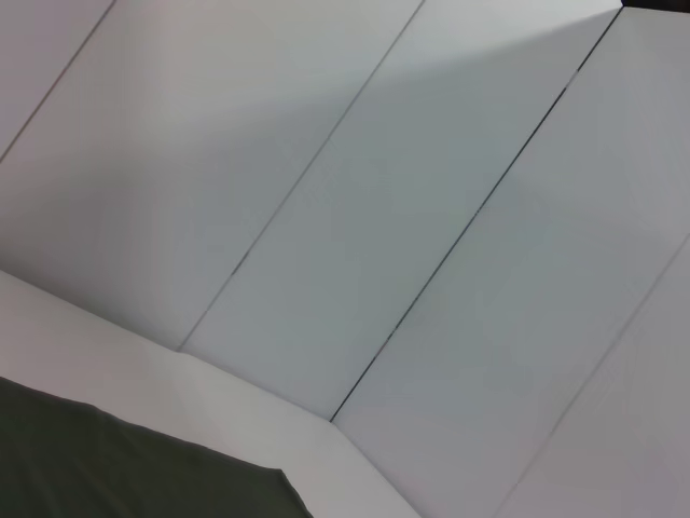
From the camera, how far is the spot at pixel (139, 148)?
a. 0.43 m b. 0.94 m c. 0.09 m d. 0.20 m
Answer: b
Camera distance of the spot at pixel (642, 349)?
a. 1.04 m b. 7.52 m c. 3.88 m d. 2.01 m
Answer: a
am i right that the spot at pixel (84, 395) is further from camera than the spot at pixel (569, 472)
a. No b. Yes
Answer: a
Does the spot at pixel (460, 232) fall at a range of less than 0.55 m from the camera?
a. Yes b. No
Answer: b
